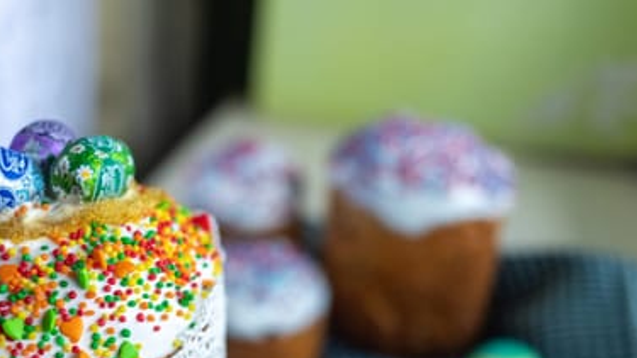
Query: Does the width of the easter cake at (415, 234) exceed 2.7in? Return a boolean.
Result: true
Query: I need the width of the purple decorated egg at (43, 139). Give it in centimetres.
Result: roughly 2.1cm
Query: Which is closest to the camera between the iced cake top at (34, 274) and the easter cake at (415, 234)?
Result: the iced cake top
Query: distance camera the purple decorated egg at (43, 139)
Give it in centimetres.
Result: roughly 47.9cm
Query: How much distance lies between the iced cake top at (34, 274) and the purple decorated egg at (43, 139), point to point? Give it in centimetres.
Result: roughly 5.3cm
